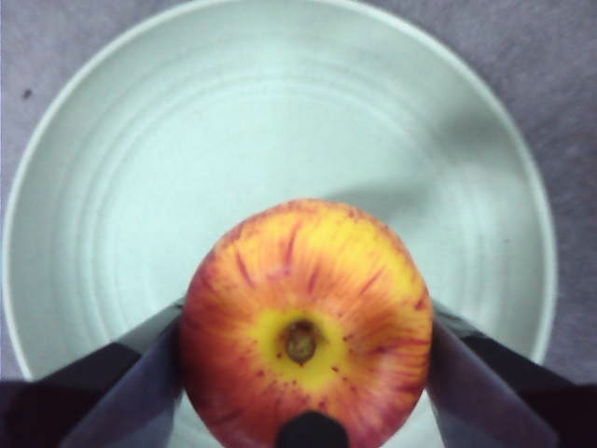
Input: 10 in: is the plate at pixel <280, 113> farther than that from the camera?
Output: no
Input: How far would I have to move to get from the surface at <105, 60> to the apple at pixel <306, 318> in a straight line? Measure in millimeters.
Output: 125
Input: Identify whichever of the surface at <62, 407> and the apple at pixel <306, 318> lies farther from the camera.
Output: apple at pixel <306, 318>
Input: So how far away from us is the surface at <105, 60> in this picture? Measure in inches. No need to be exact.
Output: 6
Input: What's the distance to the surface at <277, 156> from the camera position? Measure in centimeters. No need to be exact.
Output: 17
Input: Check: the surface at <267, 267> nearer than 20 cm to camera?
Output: yes
